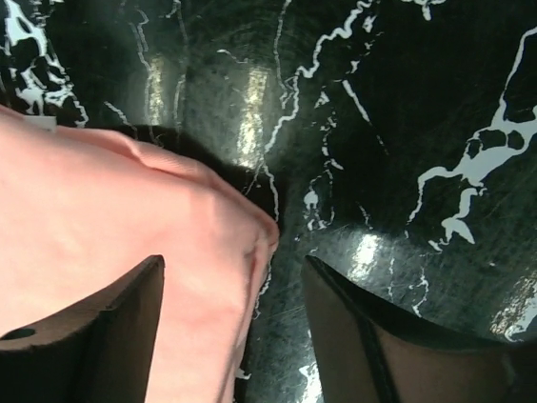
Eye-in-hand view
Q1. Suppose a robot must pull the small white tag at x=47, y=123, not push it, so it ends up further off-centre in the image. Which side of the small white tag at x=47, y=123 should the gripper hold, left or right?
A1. Left.

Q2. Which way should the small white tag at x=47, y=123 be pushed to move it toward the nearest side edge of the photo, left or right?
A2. Left.

